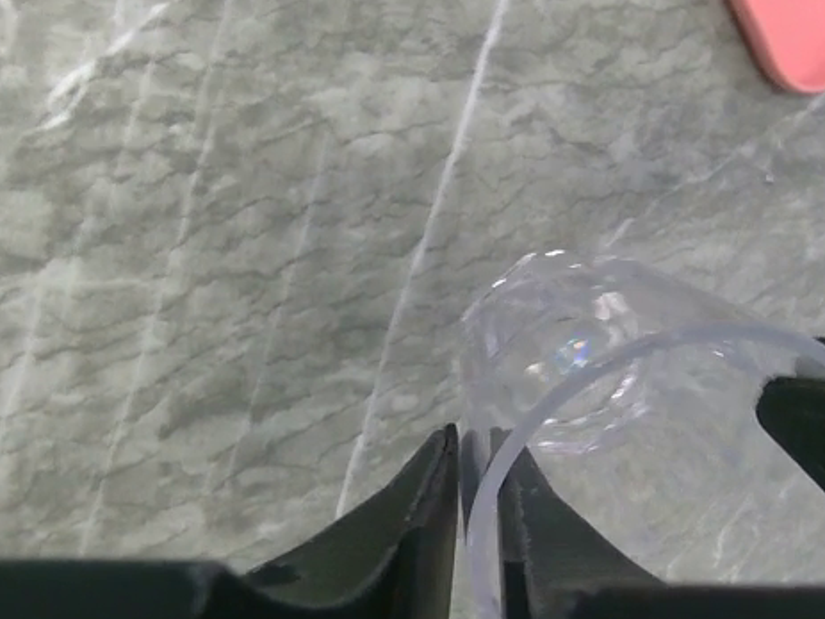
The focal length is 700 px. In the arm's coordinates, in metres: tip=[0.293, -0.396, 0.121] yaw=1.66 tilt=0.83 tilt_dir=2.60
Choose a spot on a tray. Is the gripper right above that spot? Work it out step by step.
Tray: pixel (822, 6)
Where the gripper would land: (322, 353)
Offset right in the picture ≈ 0.227 m
Offset up in the picture ≈ 0.136 m
Picture right, in the arm's axes = (cos(yaw), sin(yaw)) = (cos(1.66), sin(1.66)) = (-0.089, 0.996)
Picture up, in the arm's axes = (-sin(yaw), cos(yaw)) = (-0.996, -0.089)
Move = offset right × picture right + offset up × picture up = 0.227 × (-0.089, 0.996) + 0.136 × (-0.996, -0.089) = (-0.156, 0.214) m
Target = tip + move = (0.293, -0.396) + (-0.156, 0.214) = (0.137, -0.182) m
Distance to move = √((-0.156)² + 0.214²) = 0.265 m
Lined up (within 0.02 m)? 0.265 ≥ 0.02, so no
